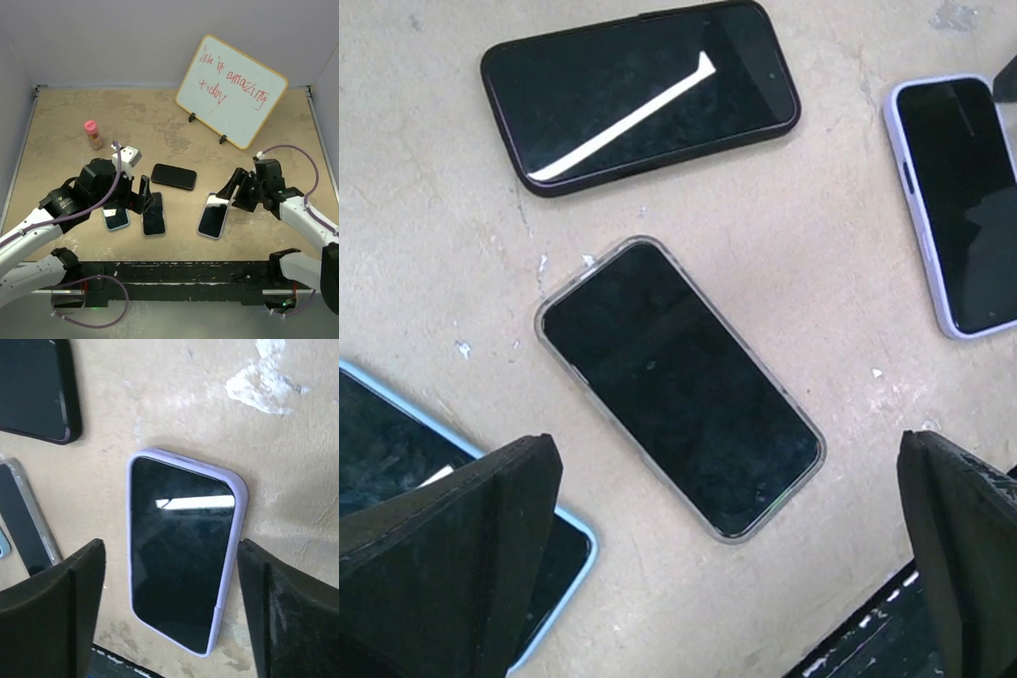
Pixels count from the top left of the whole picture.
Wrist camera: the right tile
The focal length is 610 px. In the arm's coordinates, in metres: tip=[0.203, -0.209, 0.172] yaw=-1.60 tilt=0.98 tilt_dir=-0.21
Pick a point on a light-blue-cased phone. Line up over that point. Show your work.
Light-blue-cased phone: pixel (364, 478)
Where the gripper would land: (658, 430)
Offset right in the image ≈ -0.122 m
Offset up in the image ≈ -0.021 m
Image right, in the arm's axes = (cos(yaw), sin(yaw)) = (cos(-1.60), sin(-1.60)) = (-0.029, -1.000)
Image up, in the arm's axes = (-sin(yaw), cos(yaw)) = (1.000, -0.029)
Move = offset right × image right + offset up × image up = -0.122 × (-0.029, -1.000) + (-0.021) × (1.000, -0.029) = (-0.017, 0.123) m
New position = tip + move = (0.203, -0.209) + (-0.017, 0.123) = (0.186, -0.086) m
Length of the move = √((-0.017)² + 0.123²) = 0.124 m
Lined up before the move (within 0.02 m)? 0.124 ≥ 0.02, so no
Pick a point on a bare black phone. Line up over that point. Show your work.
Bare black phone: pixel (638, 92)
Where the gripper would land: (658, 430)
Offset right in the image ≈ -0.016 m
Offset up in the image ≈ 0.167 m
Image right, in the arm's axes = (cos(yaw), sin(yaw)) = (cos(-1.60), sin(-1.60)) = (-0.029, -1.000)
Image up, in the arm's axes = (-sin(yaw), cos(yaw)) = (1.000, -0.029)
Move = offset right × image right + offset up × image up = -0.016 × (-0.029, -1.000) + 0.167 × (1.000, -0.029) = (0.167, 0.011) m
New position = tip + move = (0.203, -0.209) + (0.167, 0.011) = (0.370, -0.198) m
Length of the move = √(0.167² + 0.011²) = 0.167 m
Lined up before the move (within 0.02 m)? 0.167 ≥ 0.02, so no
